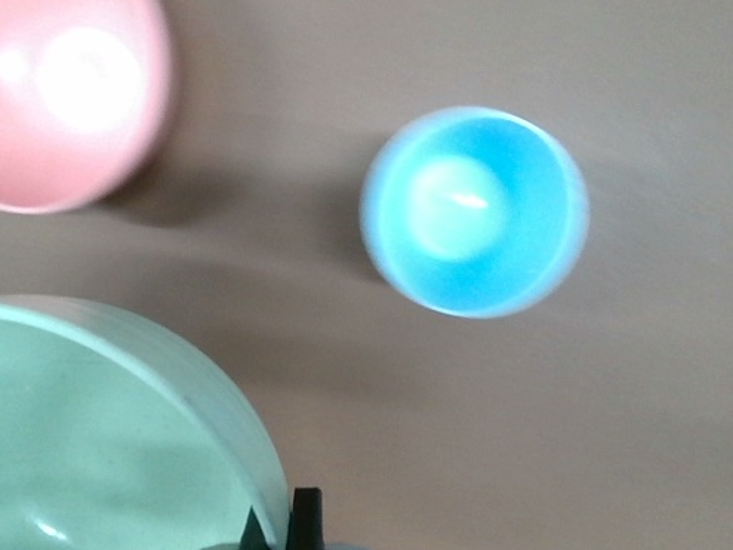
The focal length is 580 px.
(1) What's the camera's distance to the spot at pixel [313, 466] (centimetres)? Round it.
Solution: 33
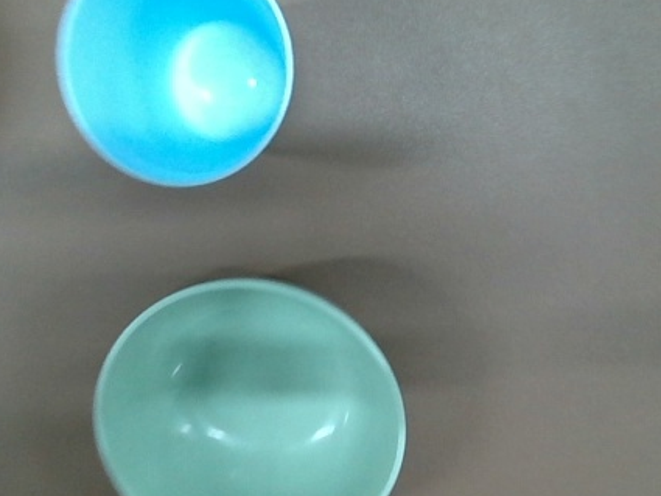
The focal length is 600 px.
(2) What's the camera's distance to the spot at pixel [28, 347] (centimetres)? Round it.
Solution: 32
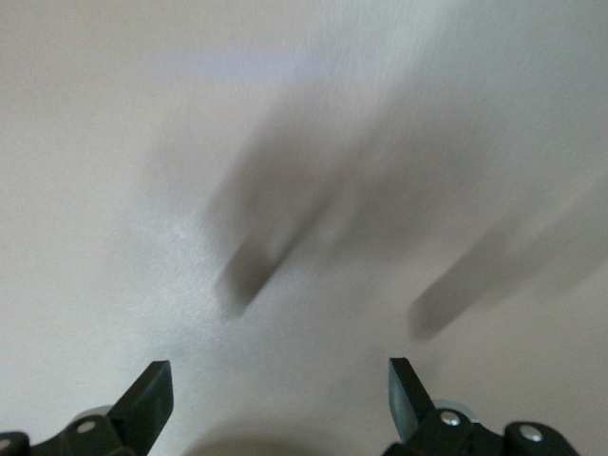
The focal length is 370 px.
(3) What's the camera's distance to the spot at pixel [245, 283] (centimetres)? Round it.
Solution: 17
